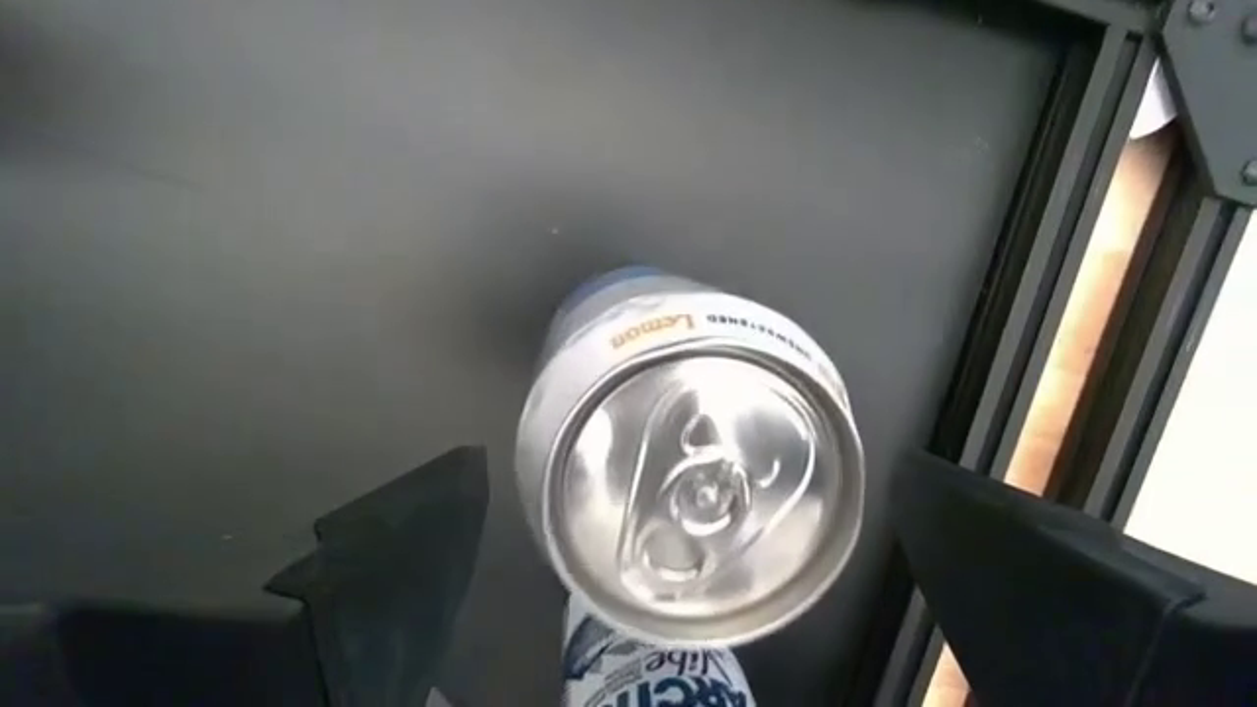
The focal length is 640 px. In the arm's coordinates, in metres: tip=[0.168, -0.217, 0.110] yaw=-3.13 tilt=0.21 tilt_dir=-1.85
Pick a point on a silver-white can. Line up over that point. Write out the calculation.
Silver-white can: at (692, 458)
Going straight down, the gripper lands at: (693, 465)
Offset right in the picture ≈ -0.001 m
Offset up in the picture ≈ 0.002 m
Picture right, in the arm's axes = (cos(yaw), sin(yaw)) = (cos(-3.13), sin(-3.13)) = (-1.000, -0.012)
Picture up, in the arm's axes = (-sin(yaw), cos(yaw)) = (0.012, -1.000)
Move = offset right * picture right + offset up * picture up = -0.001 * (-1.000, -0.012) + 0.002 * (0.012, -1.000) = (0.001, -0.002) m
New position = tip + move = (0.168, -0.217) + (0.001, -0.002) = (0.169, -0.219) m
Distance to move = sqrt(0.001^2 + (-0.002)^2) = 0.002 m
Lined up already (within 0.02 m)? 0.002 < 0.02, so yes
